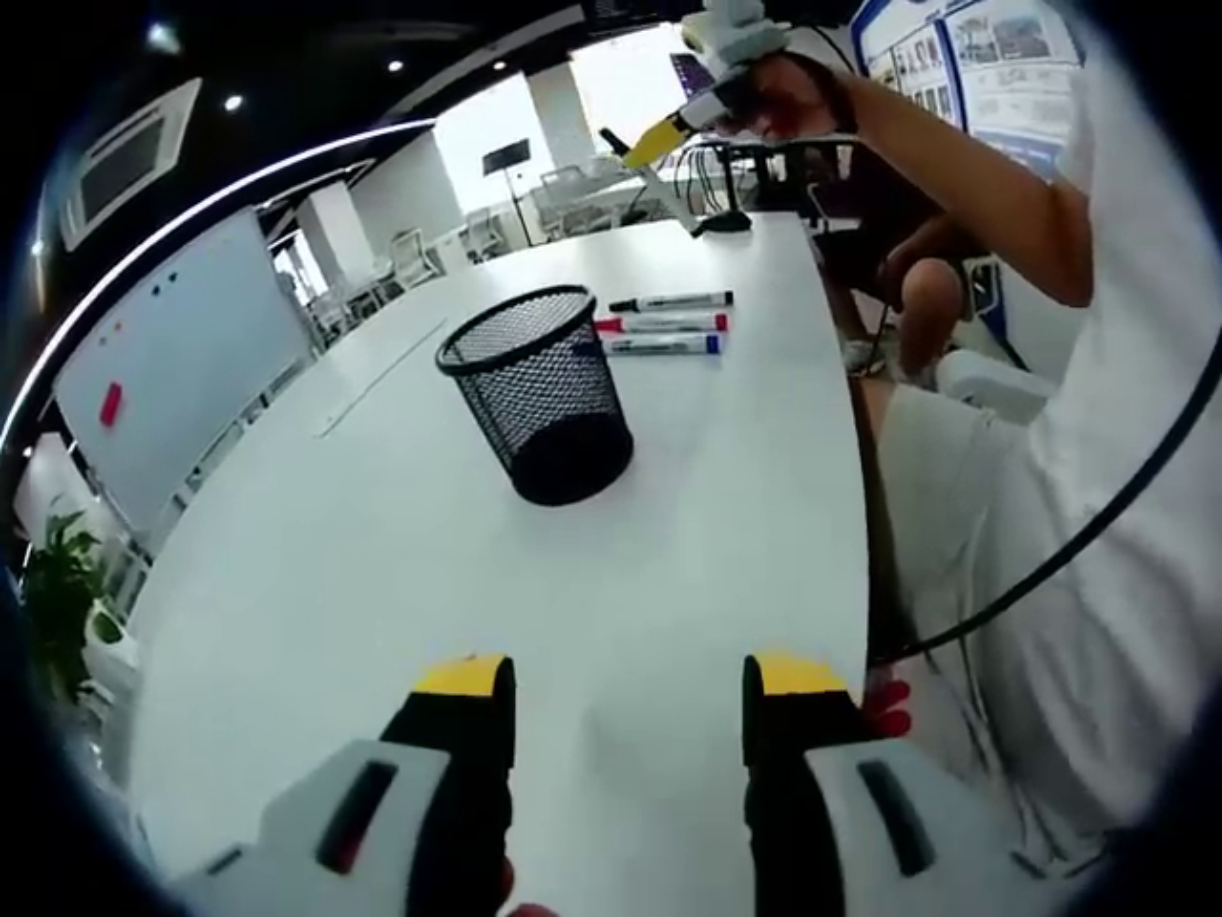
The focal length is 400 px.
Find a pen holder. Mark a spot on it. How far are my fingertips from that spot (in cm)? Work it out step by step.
Where the fingertips would meet: pixel (617, 621), depth ~ 12.4 cm
Pen holder: pixel (527, 363), depth ~ 16.9 cm
Ahead = object depth - fingertip depth = 16.9 - 12.4 = 4.5 cm
Right of the fingertips ~ -4.0 cm
Down from the fingertips ~ -9.5 cm
Straight-line distance = sqrt(ahead**2 + right**2 + down**2) = sqrt(4.5**2 + (-4.0)**2 + (-9.5)**2) = 11.2 cm
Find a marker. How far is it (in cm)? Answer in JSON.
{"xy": [690, 300], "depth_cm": 37.8}
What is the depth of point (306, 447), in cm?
41.4
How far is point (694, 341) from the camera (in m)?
0.308
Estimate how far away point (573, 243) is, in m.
0.792
